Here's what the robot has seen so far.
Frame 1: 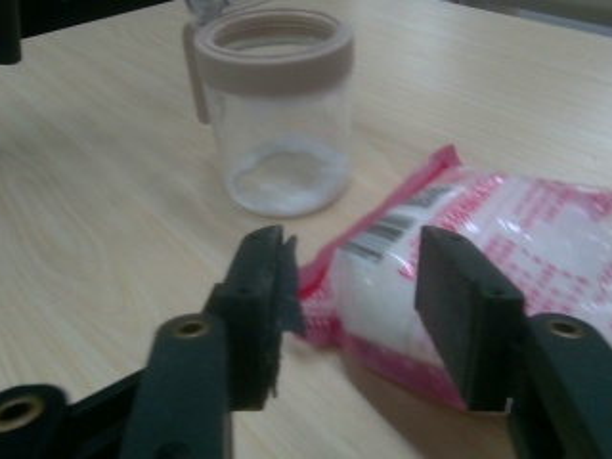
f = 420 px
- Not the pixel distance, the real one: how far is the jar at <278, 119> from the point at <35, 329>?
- Approx. 6.0 inches.
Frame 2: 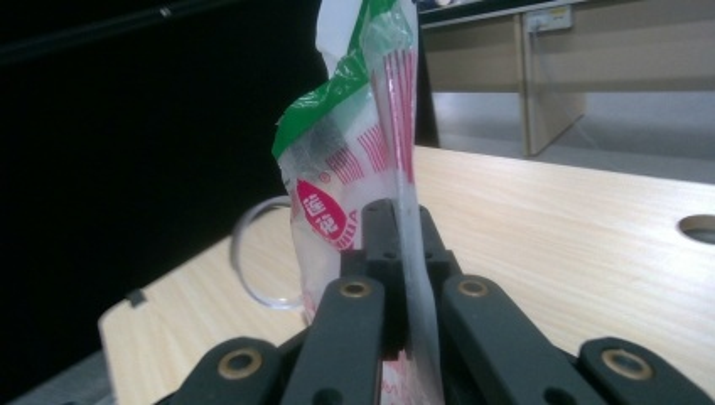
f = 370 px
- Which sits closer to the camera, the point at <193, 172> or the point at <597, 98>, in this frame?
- The point at <193, 172>.
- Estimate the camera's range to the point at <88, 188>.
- Approx. 37.1 inches.
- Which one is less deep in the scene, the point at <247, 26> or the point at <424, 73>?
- The point at <247, 26>.
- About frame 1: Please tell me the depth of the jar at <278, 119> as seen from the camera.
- Approx. 7.9 inches.
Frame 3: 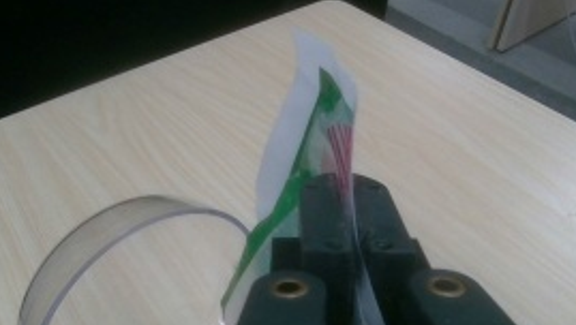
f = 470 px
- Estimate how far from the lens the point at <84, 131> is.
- Approx. 17.0 inches.
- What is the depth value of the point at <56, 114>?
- Approx. 17.8 inches.
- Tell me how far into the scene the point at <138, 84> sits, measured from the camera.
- Approx. 19.1 inches.
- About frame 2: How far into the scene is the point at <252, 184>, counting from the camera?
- Approx. 46.7 inches.
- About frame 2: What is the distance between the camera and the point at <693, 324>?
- Approx. 11.1 inches.
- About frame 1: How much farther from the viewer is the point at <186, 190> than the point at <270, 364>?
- Approx. 7.5 inches.
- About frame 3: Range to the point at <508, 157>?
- Approx. 15.8 inches.
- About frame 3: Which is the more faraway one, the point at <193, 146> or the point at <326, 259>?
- The point at <193, 146>.
